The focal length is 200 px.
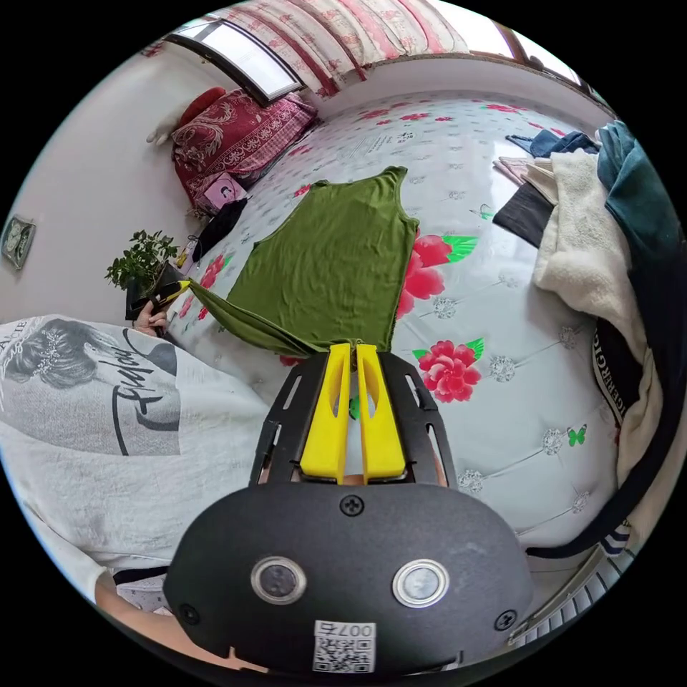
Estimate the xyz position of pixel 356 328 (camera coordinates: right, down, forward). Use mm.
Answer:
(18, -35, 303)

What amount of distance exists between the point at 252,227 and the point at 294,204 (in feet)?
0.690

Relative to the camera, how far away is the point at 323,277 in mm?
362

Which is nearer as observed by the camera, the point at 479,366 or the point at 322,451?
the point at 322,451

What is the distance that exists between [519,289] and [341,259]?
11.92 inches

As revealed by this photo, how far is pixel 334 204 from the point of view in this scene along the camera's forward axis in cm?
43.5

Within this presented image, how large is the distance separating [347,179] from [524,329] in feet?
1.962

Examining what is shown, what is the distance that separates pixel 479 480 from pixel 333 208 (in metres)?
0.595

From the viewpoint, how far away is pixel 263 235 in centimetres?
56.6

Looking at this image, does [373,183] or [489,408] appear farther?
[373,183]

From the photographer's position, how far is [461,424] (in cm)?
20.5

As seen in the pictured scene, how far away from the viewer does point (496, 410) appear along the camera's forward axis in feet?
0.628

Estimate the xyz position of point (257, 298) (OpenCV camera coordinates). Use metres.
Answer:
(-0.207, -0.124, 0.441)

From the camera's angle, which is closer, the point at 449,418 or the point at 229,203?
the point at 449,418

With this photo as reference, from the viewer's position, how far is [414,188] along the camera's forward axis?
0.348m

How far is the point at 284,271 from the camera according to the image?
0.423 meters

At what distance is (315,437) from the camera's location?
0.226ft

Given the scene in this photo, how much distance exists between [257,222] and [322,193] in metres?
0.309

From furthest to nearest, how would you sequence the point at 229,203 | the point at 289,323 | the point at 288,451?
the point at 229,203 → the point at 289,323 → the point at 288,451

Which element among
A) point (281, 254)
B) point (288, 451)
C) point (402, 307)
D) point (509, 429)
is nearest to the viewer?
point (288, 451)

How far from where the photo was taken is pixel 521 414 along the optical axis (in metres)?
0.175

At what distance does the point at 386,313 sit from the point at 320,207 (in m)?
0.389

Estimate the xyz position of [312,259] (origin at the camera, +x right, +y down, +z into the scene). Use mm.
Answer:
(-68, -192, 393)
